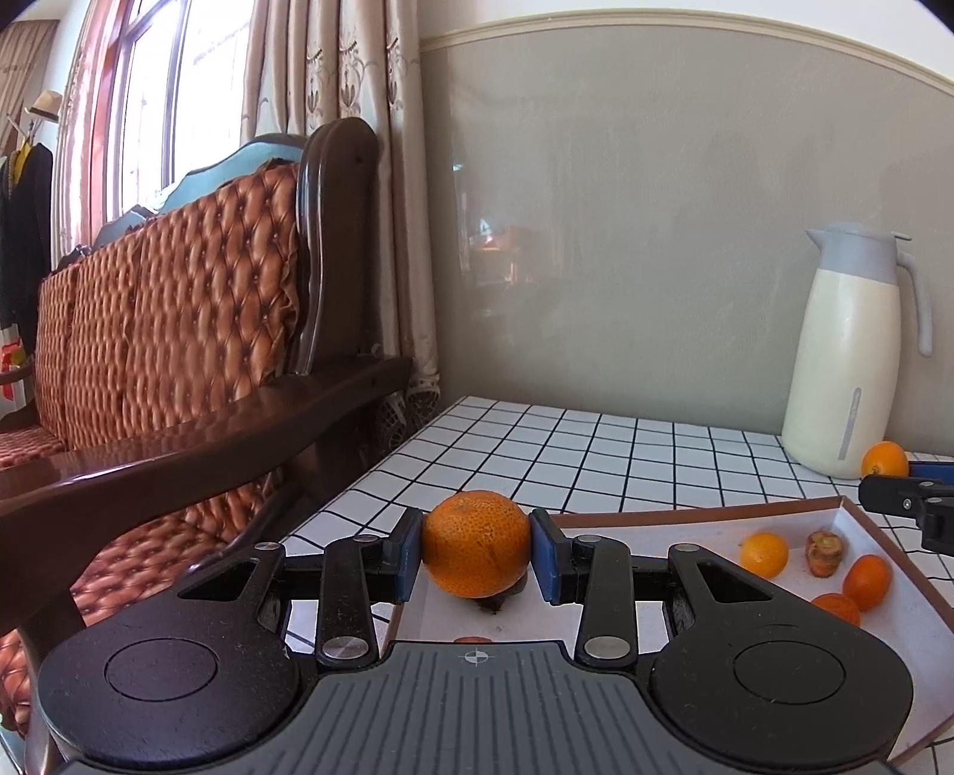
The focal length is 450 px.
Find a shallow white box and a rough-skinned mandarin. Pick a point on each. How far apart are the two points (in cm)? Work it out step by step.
Shallow white box: at (705, 520), depth ≈ 26.9 cm
Rough-skinned mandarin: at (477, 542), depth ≈ 12.8 cm
Gap in the image plane ≈ 15.9 cm
Depth gap = 26.9 − 12.8 = 14.1 cm
Distance = √(gap in the image plane² + depth gap²) = √(15.9² + 14.1²) = 21.3 cm
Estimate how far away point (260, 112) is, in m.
0.552
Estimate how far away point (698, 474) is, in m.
0.405
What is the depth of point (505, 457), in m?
0.456
